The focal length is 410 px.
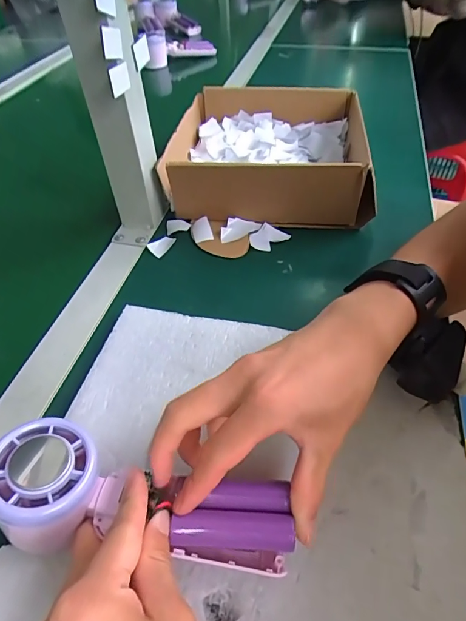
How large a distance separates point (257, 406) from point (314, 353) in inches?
1.79

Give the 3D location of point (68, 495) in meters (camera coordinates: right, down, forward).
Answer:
(-0.084, 0.095, 0.208)

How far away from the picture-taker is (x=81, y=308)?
0.375 meters

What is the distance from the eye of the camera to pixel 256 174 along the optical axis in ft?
1.306

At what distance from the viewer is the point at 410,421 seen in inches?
11.02

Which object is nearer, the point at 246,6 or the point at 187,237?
the point at 187,237

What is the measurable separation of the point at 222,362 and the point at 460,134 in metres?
1.249

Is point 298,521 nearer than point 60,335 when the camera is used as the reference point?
Yes

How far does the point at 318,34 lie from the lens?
1.142m

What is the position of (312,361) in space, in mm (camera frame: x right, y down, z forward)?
(43, 27, 219)

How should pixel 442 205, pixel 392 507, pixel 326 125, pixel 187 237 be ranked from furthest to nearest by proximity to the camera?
pixel 442 205, pixel 326 125, pixel 187 237, pixel 392 507

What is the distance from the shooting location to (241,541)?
0.699ft

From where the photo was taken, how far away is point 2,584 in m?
0.225

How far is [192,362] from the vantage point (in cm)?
32.0

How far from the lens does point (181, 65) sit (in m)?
0.829

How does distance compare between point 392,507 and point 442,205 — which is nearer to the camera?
point 392,507

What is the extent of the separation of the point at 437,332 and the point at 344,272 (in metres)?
0.139

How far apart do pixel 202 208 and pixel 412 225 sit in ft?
0.816

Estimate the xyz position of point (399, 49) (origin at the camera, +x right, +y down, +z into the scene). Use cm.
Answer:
(34.3, -53.9, 83.5)

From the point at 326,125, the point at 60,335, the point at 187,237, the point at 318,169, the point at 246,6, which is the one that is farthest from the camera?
the point at 246,6

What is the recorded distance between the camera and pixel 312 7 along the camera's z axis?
1.044 meters

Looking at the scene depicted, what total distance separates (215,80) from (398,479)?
231.1 cm

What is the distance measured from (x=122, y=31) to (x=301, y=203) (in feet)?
0.714
